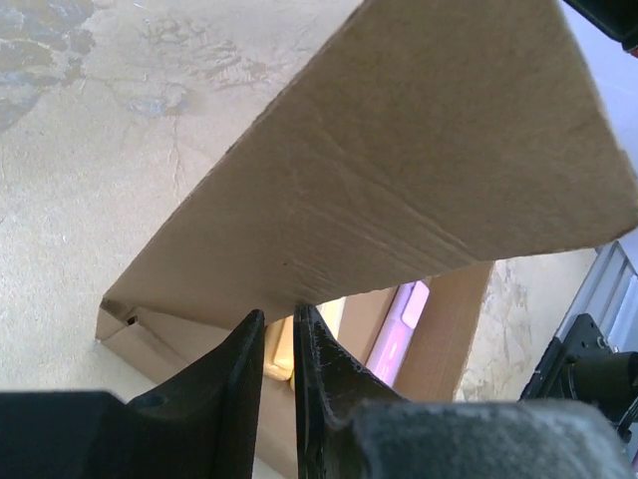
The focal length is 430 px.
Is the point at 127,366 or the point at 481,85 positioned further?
the point at 127,366

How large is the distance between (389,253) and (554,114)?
0.048 m

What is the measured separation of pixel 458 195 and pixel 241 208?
1.94 inches

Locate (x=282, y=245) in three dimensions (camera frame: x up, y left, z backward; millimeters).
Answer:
(-2, 9, -110)

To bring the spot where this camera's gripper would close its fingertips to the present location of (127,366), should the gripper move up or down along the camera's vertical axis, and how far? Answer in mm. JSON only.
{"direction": "down", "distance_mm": 41}

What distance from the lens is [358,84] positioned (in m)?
0.067

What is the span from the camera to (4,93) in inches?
8.98

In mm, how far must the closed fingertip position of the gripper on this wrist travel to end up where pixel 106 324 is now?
120

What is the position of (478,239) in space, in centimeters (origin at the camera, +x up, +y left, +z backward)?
(0.0, -3.2, -8.8)

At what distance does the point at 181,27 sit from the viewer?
0.314 meters

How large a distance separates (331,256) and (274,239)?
15 mm

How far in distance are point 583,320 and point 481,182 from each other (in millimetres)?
511

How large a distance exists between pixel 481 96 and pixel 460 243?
0.119 feet

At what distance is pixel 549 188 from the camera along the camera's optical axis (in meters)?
0.072

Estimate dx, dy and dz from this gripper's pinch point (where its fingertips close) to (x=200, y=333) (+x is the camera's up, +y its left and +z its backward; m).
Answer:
(-0.027, 0.054, -0.088)

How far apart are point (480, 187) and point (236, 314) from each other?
0.110 meters

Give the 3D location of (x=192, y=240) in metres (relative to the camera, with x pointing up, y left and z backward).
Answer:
(0.000, 0.036, -0.121)

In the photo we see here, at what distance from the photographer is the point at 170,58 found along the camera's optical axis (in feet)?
0.983

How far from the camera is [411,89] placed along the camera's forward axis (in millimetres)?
65

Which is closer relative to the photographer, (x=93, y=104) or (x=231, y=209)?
(x=231, y=209)

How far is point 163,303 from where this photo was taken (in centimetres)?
17.6

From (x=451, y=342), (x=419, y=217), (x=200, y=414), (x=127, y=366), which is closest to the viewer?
(x=200, y=414)

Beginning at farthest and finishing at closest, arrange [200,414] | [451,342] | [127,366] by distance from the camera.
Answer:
[451,342]
[127,366]
[200,414]

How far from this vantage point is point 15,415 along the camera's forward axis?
0.031 metres

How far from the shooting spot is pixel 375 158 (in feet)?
0.256

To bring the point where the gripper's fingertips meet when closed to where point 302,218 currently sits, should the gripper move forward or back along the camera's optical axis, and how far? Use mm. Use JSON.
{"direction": "back", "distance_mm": 50}

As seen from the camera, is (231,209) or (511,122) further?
(231,209)
